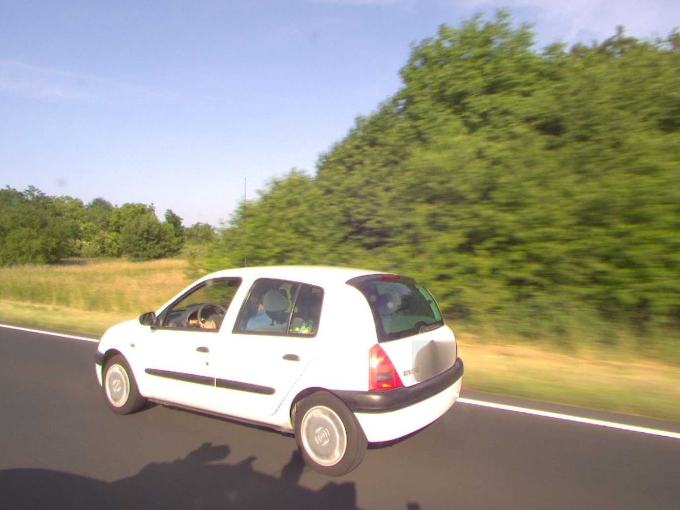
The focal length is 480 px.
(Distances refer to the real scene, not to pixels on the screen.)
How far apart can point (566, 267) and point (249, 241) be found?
9.77 meters

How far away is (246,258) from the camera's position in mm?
16148

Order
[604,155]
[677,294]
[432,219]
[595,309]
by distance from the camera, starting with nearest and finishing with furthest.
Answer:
[677,294] < [595,309] < [432,219] < [604,155]

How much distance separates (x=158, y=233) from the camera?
204 feet

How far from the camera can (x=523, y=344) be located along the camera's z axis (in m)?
10.0

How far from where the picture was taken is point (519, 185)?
11.9m

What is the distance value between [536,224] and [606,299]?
88.2 inches

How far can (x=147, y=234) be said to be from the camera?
61140mm

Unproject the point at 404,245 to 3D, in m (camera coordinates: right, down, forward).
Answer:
(1.85, -0.25, 13.66)

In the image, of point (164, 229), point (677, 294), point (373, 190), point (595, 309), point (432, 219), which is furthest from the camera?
point (164, 229)

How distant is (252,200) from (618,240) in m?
11.9

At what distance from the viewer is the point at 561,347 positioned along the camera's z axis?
9.82 m

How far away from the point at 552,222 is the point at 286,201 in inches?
334

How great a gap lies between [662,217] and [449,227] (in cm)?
468

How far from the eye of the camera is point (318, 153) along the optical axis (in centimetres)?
2209

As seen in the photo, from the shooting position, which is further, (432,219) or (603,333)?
(432,219)

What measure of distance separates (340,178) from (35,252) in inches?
1752

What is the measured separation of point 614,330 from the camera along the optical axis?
387 inches

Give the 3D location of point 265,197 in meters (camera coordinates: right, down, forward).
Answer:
(-2.59, -1.95, 16.84)

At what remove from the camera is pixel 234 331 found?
4.06 meters

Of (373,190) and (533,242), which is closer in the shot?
(533,242)

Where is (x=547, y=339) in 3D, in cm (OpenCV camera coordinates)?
(446, 176, 1017)

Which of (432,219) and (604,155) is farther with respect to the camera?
(604,155)
